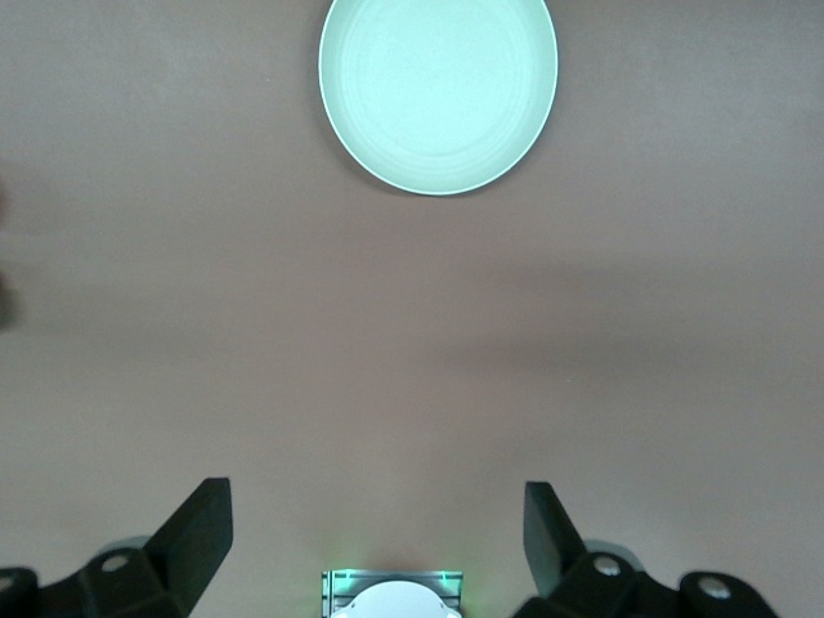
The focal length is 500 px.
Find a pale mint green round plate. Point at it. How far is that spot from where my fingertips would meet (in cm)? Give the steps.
Where the fingertips would meet: pixel (382, 492), depth ≈ 16.4 cm
Pale mint green round plate: pixel (439, 86), depth ≈ 49.0 cm
Ahead = object depth - fingertip depth = 49.0 - 16.4 = 32.6 cm
Right of the fingertips ≈ 3.5 cm
Down from the fingertips ≈ -28.1 cm
Total distance = √(ahead² + right² + down²) = √(32.6² + 3.5² + (-28.1)²) = 43.2 cm
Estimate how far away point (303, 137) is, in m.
0.50
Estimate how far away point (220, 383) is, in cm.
58.4
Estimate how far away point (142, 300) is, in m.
0.55
